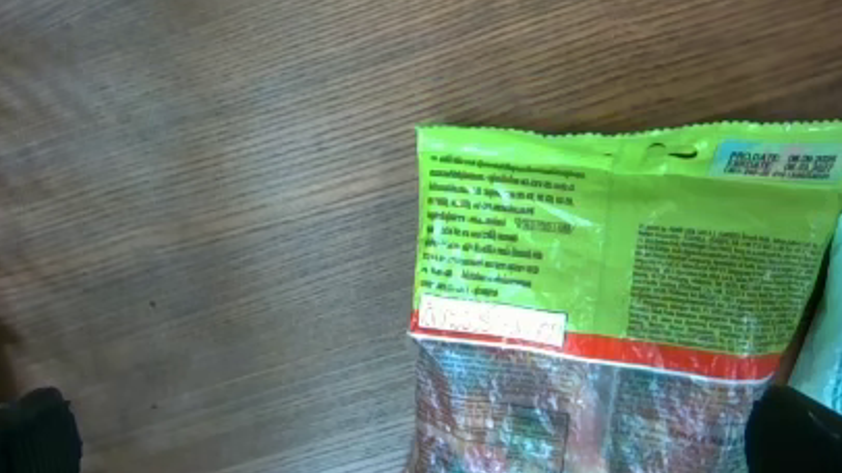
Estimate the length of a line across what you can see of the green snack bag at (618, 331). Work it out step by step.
Physical span: about 12.3 cm
Edge pixels: (412, 316), (786, 344)
Span in pixels = sqrt((786 - 412)^2 + (344 - 316)^2) = 375 px
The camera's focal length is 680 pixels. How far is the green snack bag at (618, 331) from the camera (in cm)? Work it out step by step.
Depth = focal length * physical span / span in pixels = 680 * 12.3 / 375 = 22.3 cm
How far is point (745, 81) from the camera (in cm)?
23.5
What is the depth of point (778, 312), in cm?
21.5
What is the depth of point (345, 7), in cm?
25.2
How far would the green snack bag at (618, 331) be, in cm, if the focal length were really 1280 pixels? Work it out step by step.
Depth = focal length * physical span / span in pixels = 1280 * 12.3 / 375 = 42.0 cm
